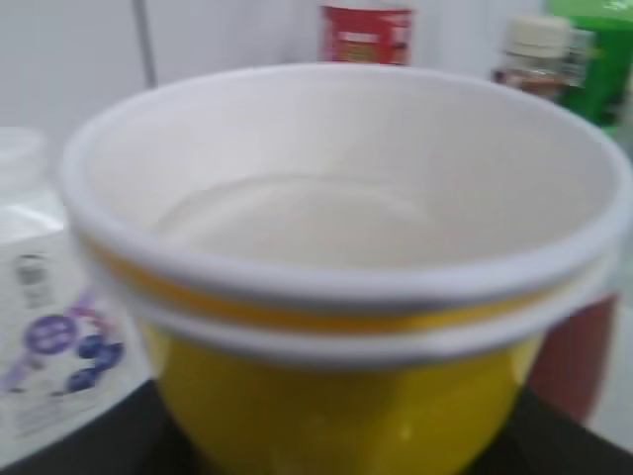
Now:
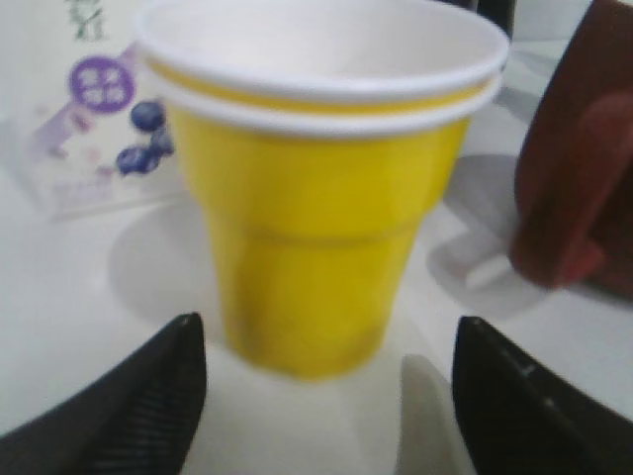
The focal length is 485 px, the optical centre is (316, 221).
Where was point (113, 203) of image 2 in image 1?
[65, 414]
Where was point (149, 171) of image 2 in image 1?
[96, 383]
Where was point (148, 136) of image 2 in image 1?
[92, 358]
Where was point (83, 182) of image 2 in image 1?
[39, 405]
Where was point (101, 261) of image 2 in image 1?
out of view
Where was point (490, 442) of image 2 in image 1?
out of view
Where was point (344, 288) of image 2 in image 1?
out of view
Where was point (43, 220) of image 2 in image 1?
[7, 439]
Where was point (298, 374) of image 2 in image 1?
out of view
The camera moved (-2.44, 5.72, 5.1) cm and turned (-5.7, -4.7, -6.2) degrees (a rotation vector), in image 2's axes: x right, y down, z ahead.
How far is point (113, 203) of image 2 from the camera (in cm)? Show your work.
In image 1: (65, 414)
Lens distortion: small
Without the rotation = (65, 414) rotated by (5.7, 4.7, 6.2) degrees = (105, 330)
Parallax in y = 330 − 203 = 127 px
Pixels from centre = 330 − 221 = 109 px
Depth = (focal length × move down − pixels from centre × move ahead) / parallax = (485 × 5.72 − 109 × 5.1) / 127 = (2774.2 − 555.9) / 127 = 2218.3 / 127 = 17.5 cm
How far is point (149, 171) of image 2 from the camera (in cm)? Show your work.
In image 1: (96, 383)
Lens distortion: small
Without the rotation = (96, 383) rotated by (5.7, 4.7, 6.2) degrees = (134, 306)
Parallax in y = 306 − 171 = 135 px
Pixels from centre = 306 − 221 = 85 px
Depth = (focal length × move down − pixels from centre × move ahead) / parallax = (485 × 5.72 − 85 × 5.1) / 135 = (2774.2 − 433.5) / 135 = 2340.7 / 135 = 17.3 cm
